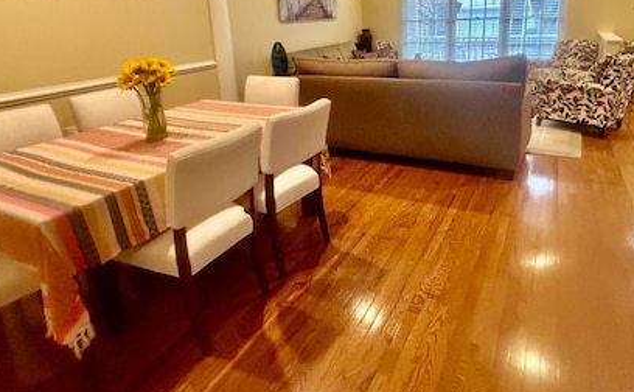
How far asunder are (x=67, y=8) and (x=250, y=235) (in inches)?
93.0

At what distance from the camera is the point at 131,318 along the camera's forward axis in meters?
2.11

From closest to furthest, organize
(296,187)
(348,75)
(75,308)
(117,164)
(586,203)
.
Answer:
1. (75,308)
2. (117,164)
3. (296,187)
4. (586,203)
5. (348,75)

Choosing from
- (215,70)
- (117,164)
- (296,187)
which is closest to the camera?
(117,164)

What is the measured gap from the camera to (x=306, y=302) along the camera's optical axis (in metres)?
2.12

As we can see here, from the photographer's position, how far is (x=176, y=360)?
1.83 meters

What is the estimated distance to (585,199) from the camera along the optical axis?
286 cm

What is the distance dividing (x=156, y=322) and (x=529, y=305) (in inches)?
65.3

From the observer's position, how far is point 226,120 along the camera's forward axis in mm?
2435

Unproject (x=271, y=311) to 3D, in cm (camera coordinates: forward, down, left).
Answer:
(207, 52, 20)

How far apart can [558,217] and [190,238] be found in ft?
7.22

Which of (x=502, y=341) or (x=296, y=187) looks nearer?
(x=502, y=341)

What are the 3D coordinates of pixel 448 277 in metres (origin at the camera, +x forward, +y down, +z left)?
(2.19, 0.41, -0.67)

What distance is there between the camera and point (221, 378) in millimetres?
1720

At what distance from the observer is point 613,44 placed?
196 inches

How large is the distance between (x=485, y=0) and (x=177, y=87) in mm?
4654

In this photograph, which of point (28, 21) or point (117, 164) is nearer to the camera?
point (117, 164)

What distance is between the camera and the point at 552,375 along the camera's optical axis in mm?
1549

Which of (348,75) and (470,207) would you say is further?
(348,75)

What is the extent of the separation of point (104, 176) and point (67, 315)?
1.65 ft

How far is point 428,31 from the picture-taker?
6.86 m

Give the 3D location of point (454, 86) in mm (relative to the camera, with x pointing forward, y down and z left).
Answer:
(3223, -821, -1038)

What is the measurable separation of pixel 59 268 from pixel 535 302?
185 cm
